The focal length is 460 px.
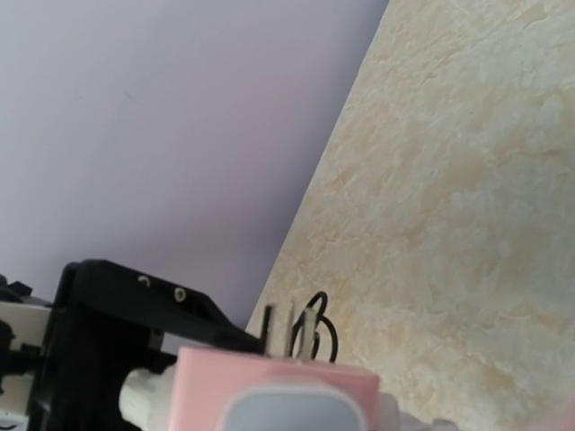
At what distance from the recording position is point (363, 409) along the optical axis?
126 mm

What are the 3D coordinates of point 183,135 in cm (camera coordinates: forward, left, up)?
(67.4, 14.9, 12.1)

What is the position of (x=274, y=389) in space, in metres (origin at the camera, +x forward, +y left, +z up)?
(0.120, 0.002, -0.047)

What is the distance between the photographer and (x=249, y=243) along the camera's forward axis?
736 mm

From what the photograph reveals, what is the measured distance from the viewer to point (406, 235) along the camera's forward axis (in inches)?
18.08

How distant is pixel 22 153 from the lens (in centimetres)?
60.1

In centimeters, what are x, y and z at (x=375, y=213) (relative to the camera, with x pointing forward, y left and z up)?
(52.3, -10.6, 0.3)

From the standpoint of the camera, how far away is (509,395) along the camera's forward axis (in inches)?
11.38

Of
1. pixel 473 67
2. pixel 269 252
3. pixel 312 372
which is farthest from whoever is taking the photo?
pixel 269 252

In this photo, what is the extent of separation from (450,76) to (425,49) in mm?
87

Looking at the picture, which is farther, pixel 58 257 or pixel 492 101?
pixel 58 257

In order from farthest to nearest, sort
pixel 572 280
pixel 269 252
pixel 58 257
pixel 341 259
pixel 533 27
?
1. pixel 269 252
2. pixel 58 257
3. pixel 341 259
4. pixel 533 27
5. pixel 572 280

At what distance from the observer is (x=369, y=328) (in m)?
0.455

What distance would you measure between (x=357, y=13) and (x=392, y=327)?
21.46 inches

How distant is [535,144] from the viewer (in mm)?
350

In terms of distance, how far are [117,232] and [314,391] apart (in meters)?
0.604

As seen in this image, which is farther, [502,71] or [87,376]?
[502,71]

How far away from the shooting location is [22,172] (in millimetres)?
605

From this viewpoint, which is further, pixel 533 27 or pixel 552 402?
pixel 533 27

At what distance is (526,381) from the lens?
283 mm

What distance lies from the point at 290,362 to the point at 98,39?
2.052 ft

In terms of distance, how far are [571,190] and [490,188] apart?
82 millimetres

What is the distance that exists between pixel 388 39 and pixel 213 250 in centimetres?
42.3
